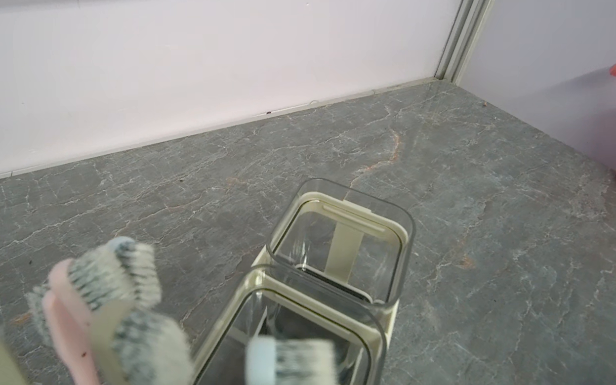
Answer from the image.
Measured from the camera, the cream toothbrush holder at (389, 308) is 18.6 centimeters away.
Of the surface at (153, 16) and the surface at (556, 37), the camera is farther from the surface at (556, 37).
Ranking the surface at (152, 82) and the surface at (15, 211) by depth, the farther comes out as the surface at (152, 82).
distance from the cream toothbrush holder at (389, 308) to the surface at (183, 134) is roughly 36.2 centimeters
